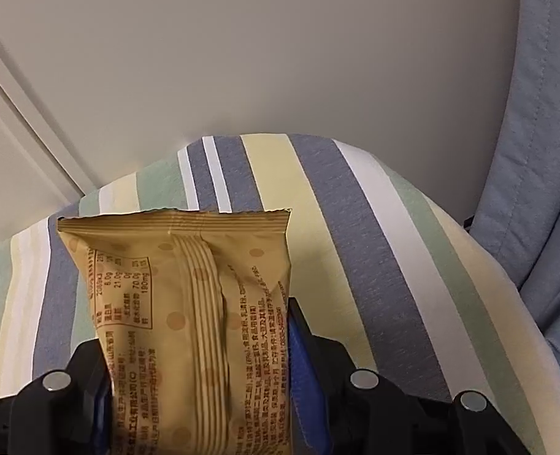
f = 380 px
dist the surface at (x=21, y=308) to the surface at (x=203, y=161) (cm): 15.9
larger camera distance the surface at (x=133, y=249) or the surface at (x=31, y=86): surface at (x=31, y=86)
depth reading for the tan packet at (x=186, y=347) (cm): 8.8
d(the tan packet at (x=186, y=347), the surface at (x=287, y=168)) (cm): 15.2
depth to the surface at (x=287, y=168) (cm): 22.3
